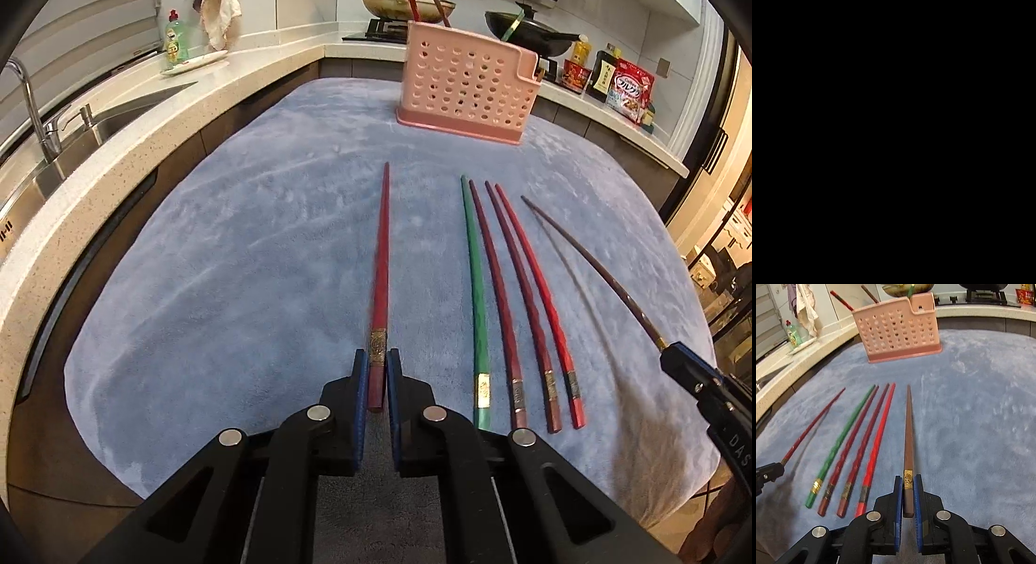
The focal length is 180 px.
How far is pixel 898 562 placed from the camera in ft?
0.38

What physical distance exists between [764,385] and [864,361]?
64.9 cm

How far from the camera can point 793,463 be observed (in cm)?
23.9

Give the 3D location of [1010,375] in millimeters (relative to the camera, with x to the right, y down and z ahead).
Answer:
(202, -92, 261)

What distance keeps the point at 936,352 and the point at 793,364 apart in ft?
1.64

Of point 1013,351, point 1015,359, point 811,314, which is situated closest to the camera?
point 1015,359

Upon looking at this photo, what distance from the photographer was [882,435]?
231 millimetres

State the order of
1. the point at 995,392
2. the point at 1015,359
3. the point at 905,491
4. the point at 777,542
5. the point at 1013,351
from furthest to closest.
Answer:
1. the point at 1013,351
2. the point at 1015,359
3. the point at 995,392
4. the point at 777,542
5. the point at 905,491

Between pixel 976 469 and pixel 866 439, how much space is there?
0.14 m

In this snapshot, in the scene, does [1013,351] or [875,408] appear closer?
[875,408]

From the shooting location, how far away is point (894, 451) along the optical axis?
207 millimetres

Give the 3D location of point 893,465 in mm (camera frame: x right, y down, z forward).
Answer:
(-3, 46, 193)

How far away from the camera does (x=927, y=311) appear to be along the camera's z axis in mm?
320

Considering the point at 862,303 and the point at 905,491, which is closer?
the point at 905,491

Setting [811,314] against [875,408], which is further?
[811,314]

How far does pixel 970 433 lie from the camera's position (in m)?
0.20

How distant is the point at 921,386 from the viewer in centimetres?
29.1

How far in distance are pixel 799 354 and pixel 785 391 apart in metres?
0.32

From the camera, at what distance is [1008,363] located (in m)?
0.29

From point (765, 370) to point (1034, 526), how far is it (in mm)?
1271

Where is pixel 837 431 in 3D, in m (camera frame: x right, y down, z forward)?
(-0.090, 0.010, 0.263)

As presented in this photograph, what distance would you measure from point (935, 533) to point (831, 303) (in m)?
1.05

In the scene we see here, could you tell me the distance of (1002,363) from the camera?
29.6 centimetres
